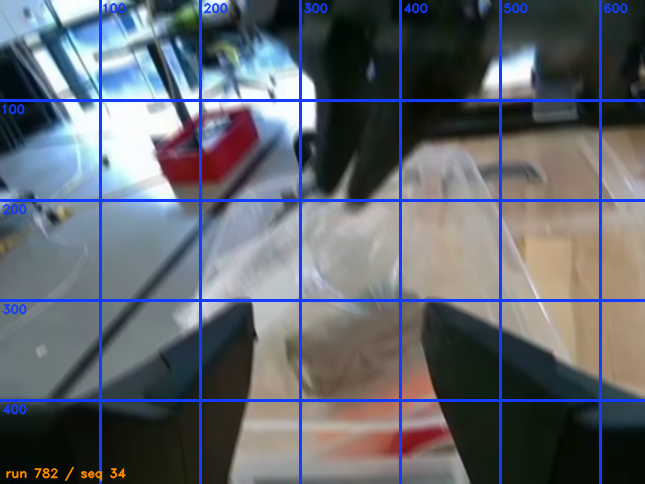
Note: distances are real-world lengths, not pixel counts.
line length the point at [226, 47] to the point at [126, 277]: 2.09 m.
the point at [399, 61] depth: 0.19 m.
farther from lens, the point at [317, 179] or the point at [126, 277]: The point at [126, 277].
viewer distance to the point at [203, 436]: 0.07 m.
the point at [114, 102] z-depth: 4.51 m.
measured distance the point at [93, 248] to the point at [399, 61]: 2.48 m.
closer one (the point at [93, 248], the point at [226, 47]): The point at [93, 248].
